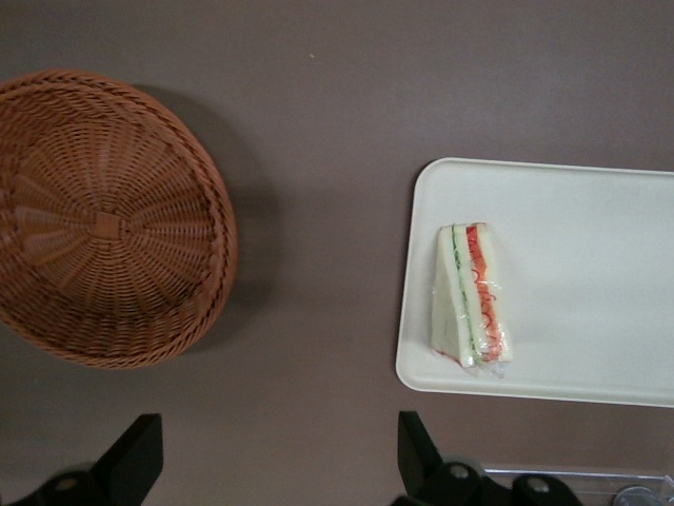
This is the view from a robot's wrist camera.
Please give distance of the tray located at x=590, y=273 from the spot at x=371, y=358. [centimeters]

Approximately 26 cm

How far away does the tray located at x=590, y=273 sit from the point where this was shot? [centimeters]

Approximately 44 cm

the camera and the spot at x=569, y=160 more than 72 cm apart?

No

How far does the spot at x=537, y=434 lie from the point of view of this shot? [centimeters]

Approximately 50 cm

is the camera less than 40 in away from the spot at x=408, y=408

Yes

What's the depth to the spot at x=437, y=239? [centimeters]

Approximately 44 cm

